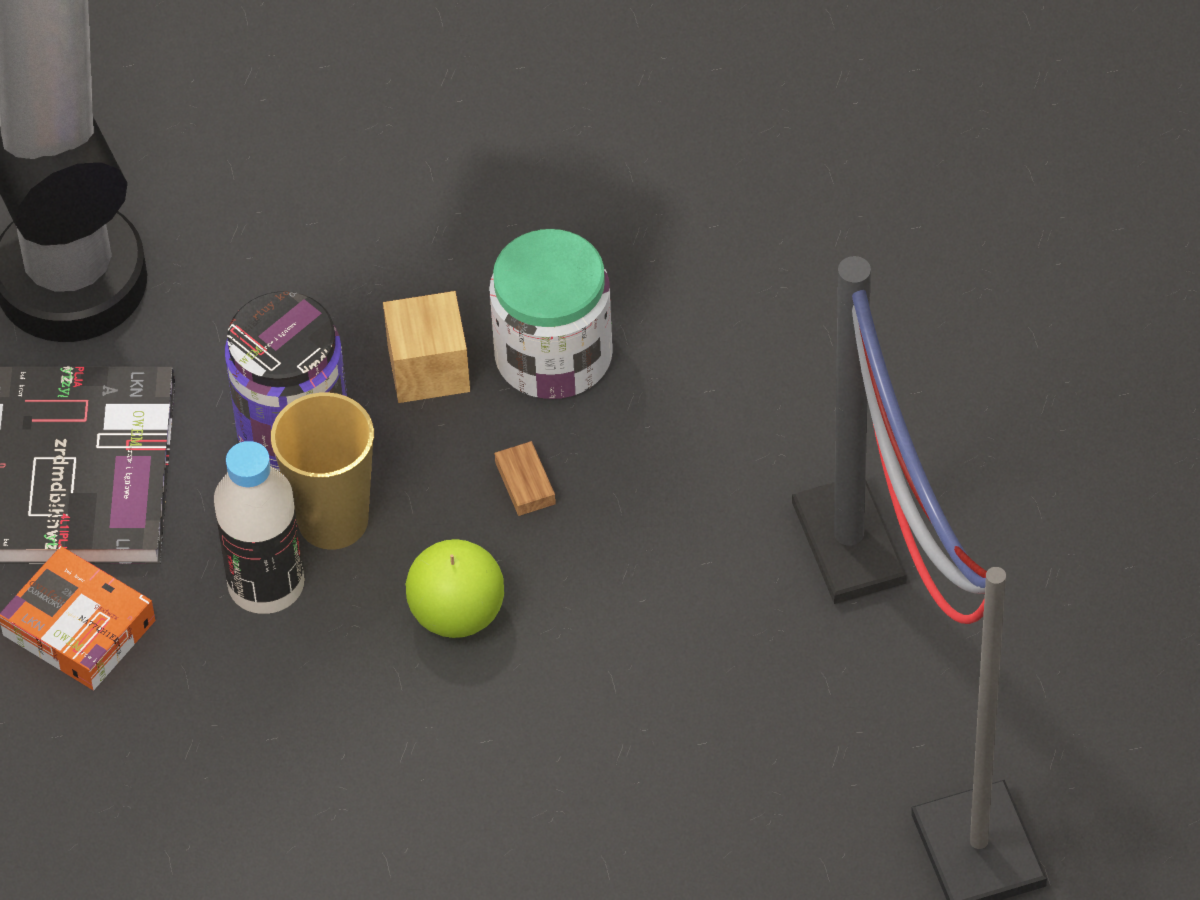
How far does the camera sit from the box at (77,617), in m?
about 3.65 meters
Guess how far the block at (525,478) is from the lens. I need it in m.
about 3.73 meters
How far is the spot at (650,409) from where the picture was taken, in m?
about 3.78 meters
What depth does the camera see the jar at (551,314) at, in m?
about 3.70 meters
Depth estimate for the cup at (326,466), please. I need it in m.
about 3.72 meters
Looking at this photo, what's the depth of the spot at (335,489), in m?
about 3.64 meters
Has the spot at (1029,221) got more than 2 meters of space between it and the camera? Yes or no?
yes
